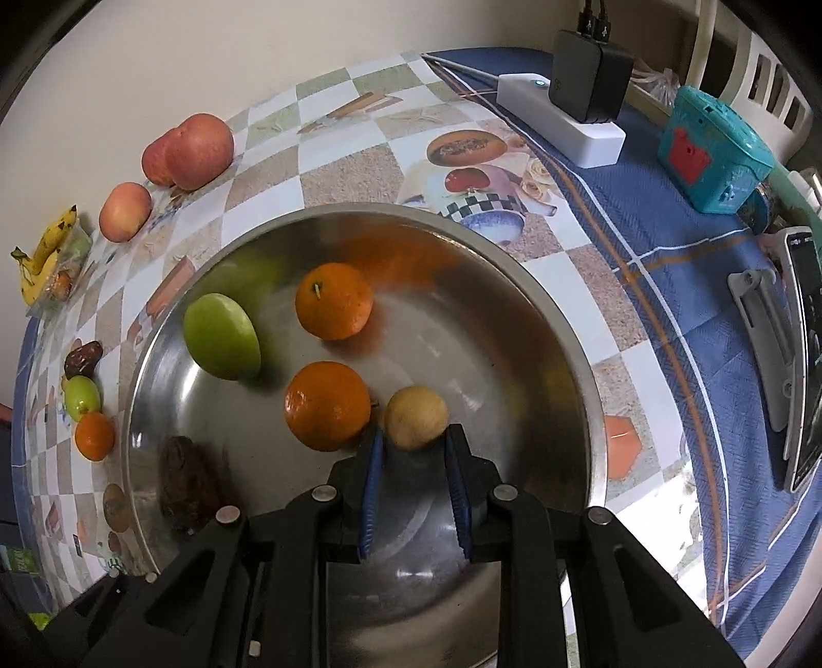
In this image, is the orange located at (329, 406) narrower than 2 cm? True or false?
false
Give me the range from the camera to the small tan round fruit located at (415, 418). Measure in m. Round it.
0.12 m
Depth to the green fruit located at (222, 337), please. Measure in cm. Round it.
13 cm
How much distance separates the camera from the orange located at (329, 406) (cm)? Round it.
11 cm
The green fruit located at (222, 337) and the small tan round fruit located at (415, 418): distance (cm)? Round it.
10 cm
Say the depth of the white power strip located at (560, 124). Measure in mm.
159 mm
